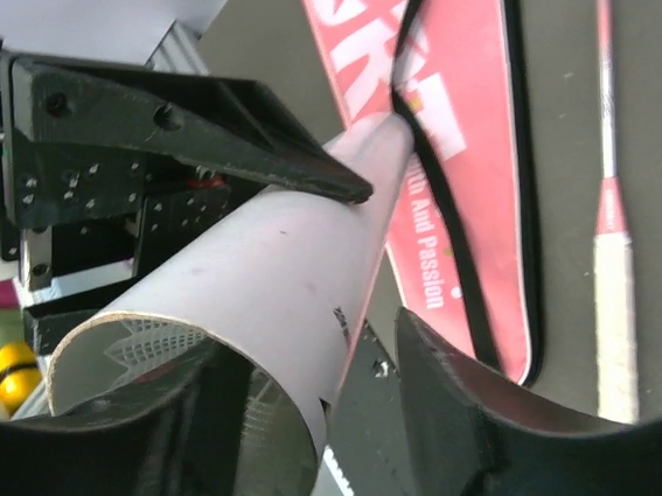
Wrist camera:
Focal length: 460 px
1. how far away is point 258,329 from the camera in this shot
0.098 m.
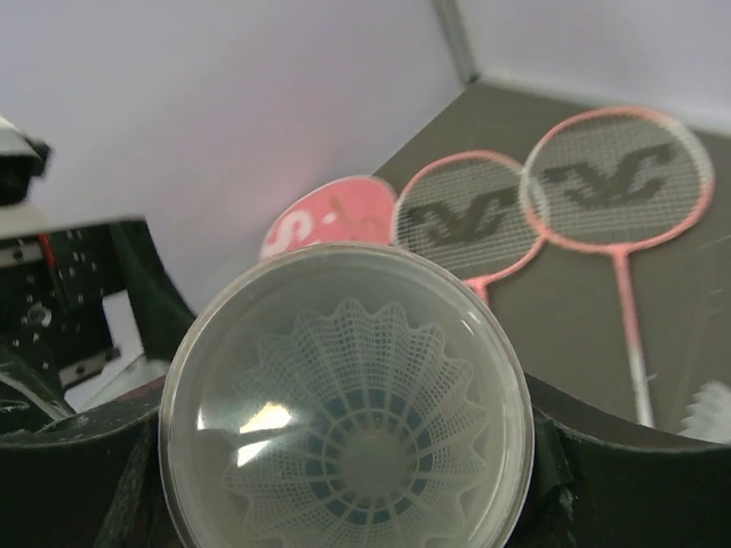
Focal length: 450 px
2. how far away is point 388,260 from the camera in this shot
0.087 m.
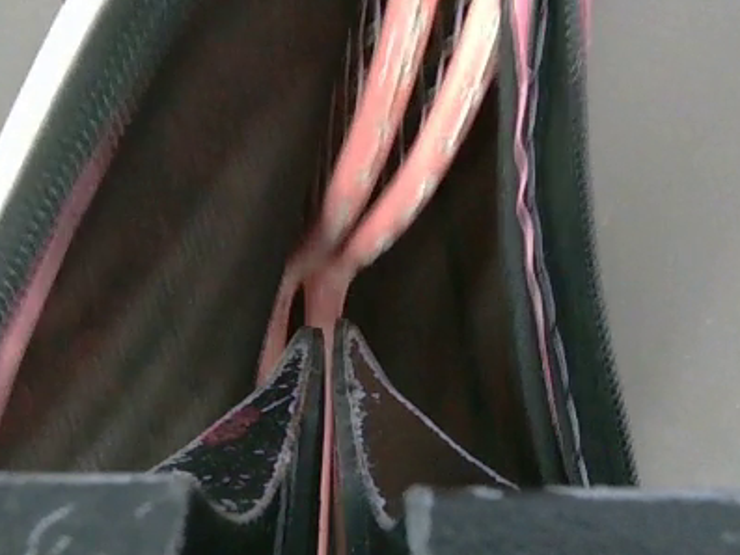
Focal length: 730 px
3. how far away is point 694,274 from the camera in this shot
0.254 m.
